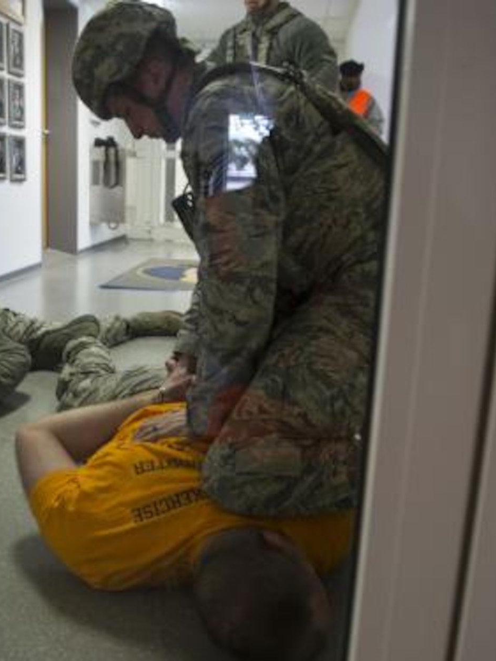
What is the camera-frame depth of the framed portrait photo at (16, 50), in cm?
403.1
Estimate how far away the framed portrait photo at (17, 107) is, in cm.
413.3
